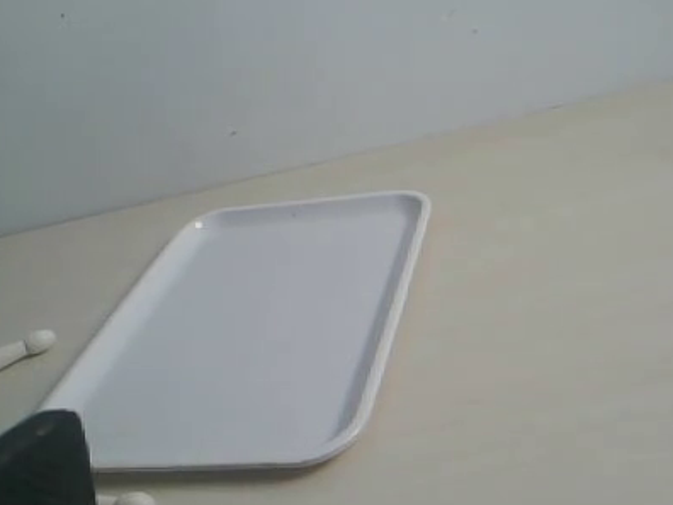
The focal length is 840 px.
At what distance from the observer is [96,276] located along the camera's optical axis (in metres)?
0.63

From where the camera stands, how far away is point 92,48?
0.66 m

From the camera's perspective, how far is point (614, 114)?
0.64 meters

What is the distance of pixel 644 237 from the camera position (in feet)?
1.62

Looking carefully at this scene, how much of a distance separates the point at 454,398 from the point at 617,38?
37.1 cm

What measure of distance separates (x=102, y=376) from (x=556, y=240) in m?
0.29

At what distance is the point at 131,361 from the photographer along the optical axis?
522 mm

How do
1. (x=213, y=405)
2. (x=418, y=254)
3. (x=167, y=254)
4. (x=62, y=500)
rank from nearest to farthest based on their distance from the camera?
(x=62, y=500), (x=213, y=405), (x=418, y=254), (x=167, y=254)

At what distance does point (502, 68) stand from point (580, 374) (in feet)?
1.07

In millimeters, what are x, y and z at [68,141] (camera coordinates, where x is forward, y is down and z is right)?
(699, -90, -215)

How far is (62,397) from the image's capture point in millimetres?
500

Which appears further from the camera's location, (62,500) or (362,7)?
(362,7)

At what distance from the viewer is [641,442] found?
364mm

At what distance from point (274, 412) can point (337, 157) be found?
0.31 metres

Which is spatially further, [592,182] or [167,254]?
[167,254]

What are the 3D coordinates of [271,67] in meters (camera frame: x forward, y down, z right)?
(0.662, -0.146, -0.051)

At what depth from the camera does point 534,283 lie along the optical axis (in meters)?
0.48

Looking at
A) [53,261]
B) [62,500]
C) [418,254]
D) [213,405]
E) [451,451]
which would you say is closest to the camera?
[62,500]

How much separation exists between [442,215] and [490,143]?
0.366 feet

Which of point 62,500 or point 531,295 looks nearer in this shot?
point 62,500

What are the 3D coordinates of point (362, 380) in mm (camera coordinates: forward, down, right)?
(451, 68, 14)

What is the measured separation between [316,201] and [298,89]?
0.10 metres

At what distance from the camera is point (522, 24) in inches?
25.23
